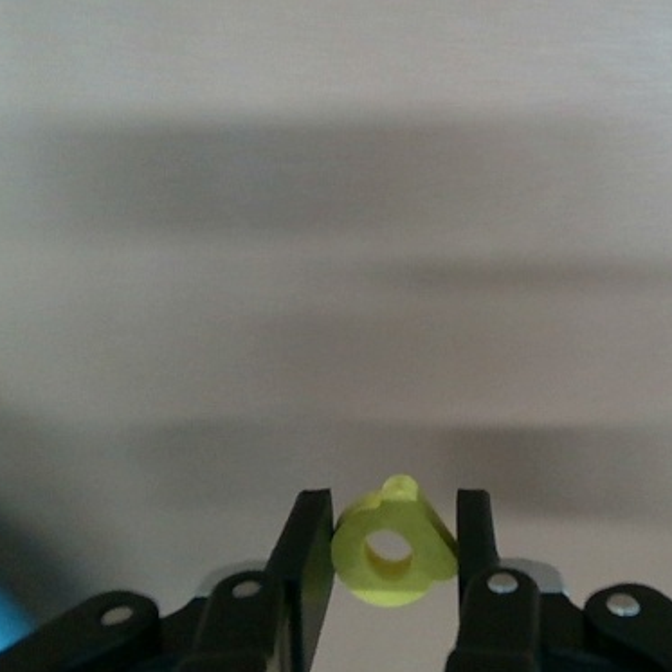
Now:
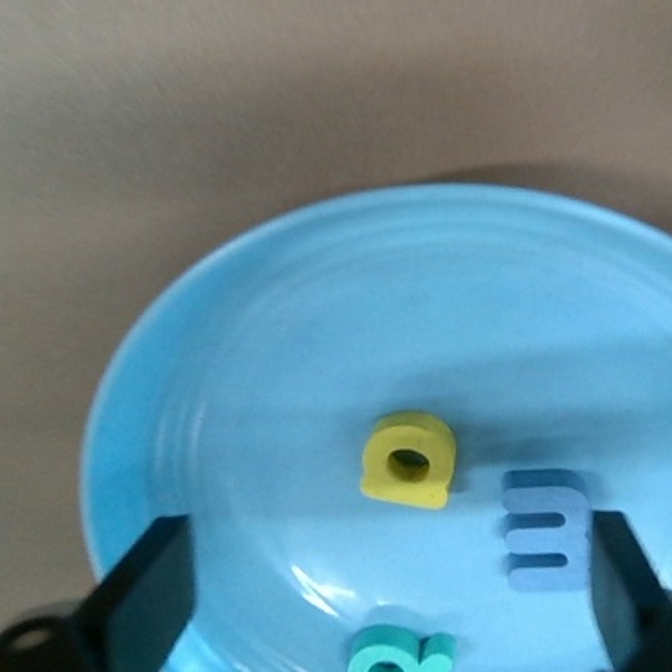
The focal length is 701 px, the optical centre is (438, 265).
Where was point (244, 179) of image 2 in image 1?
out of view
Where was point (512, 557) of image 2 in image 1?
out of view
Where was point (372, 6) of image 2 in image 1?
out of view
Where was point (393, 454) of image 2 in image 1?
out of view
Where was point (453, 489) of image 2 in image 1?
out of view
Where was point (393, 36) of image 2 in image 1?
out of view
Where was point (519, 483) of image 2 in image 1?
out of view
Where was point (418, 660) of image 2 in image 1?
out of view
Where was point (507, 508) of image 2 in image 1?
out of view
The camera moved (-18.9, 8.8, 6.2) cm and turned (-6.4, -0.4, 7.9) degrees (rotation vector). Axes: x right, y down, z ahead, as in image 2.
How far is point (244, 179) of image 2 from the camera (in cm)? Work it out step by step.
Match in image 1: out of view, so can't triangulate
Depth by eye ≈ 17.2 cm
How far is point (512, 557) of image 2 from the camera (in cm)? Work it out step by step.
Match in image 1: out of view, so can't triangulate
Depth by eye ≈ 20.0 cm
